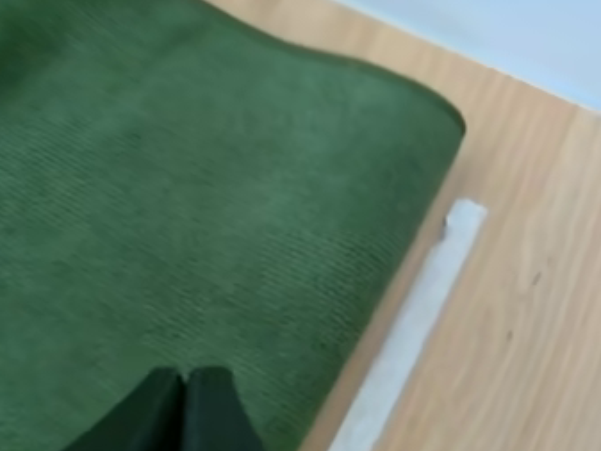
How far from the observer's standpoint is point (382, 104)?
0.235m

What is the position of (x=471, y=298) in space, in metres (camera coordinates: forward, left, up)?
(0.237, -0.058, -0.025)

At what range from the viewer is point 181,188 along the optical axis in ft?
0.777

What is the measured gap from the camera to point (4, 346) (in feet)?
0.715

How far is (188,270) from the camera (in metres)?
0.226

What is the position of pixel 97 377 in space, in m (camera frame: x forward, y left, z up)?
(0.215, 0.064, -0.048)

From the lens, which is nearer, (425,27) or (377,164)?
(377,164)

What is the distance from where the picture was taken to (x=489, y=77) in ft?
0.883

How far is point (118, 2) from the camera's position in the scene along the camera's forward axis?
261 mm

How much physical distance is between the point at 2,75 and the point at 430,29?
0.538 feet

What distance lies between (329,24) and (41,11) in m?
0.111

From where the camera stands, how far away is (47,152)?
241 millimetres

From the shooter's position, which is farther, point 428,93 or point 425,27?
point 425,27

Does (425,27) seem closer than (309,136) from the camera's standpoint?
No

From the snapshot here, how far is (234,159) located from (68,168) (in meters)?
0.058

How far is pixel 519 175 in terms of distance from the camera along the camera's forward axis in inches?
9.98
